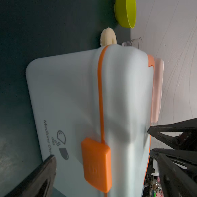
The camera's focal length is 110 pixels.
(1) Relative to the claw's center line in the wrist camera, how far up or down is the orange side latch near <97, 163>?
Solution: down by 24 mm
(2) fingertips to the orange side latch near <97, 163>, forward component along the gripper's pointing direction only?
Solution: roughly 16 mm
(3) is the orange side latch near <97, 163> left of the jaws
Solution: yep
